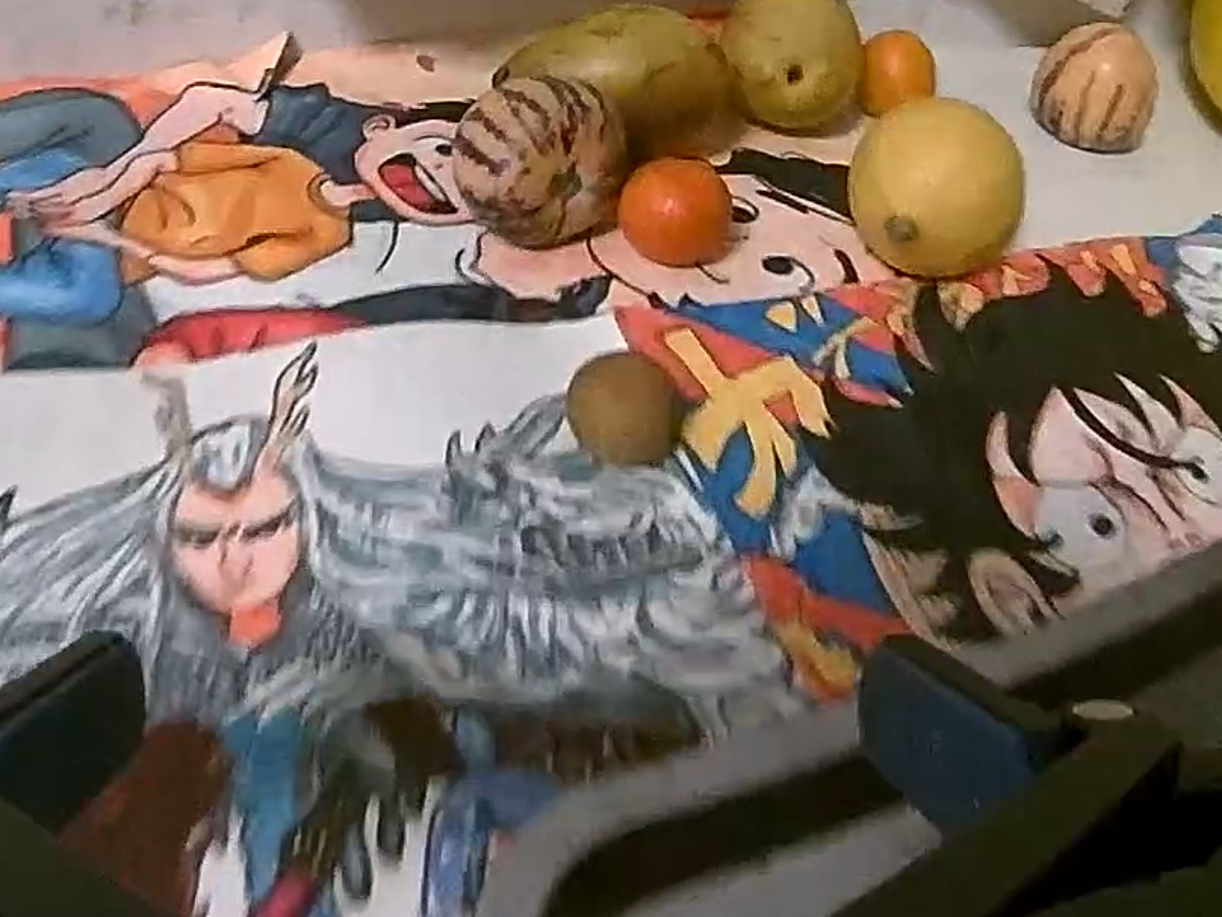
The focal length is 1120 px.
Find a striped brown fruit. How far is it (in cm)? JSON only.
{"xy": [542, 159], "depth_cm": 30.9}
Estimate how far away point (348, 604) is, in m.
0.23
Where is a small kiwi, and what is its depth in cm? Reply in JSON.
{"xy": [620, 406], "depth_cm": 26.1}
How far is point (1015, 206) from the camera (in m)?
0.32
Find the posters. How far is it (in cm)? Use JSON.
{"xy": [189, 410], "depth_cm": 26.5}
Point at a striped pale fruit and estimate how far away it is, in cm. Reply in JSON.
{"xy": [1095, 87], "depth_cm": 39.3}
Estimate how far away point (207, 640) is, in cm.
21.5
